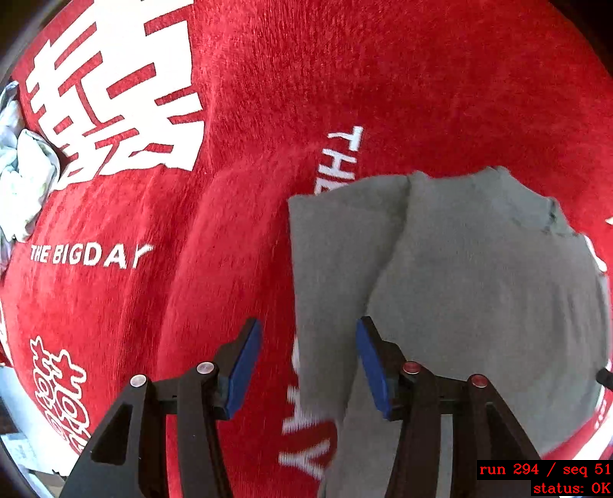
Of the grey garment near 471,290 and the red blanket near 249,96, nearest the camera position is the grey garment.
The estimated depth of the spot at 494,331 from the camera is 11.9 cm.
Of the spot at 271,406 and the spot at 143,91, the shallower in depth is the spot at 271,406.
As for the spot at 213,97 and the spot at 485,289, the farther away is the spot at 213,97.
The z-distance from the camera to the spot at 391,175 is 17.6 cm.
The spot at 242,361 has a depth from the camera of 8.6 cm.
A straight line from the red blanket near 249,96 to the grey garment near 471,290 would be 23.6 cm long.
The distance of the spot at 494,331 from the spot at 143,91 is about 39.9 cm.
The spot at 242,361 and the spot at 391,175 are 16.9 cm apart.
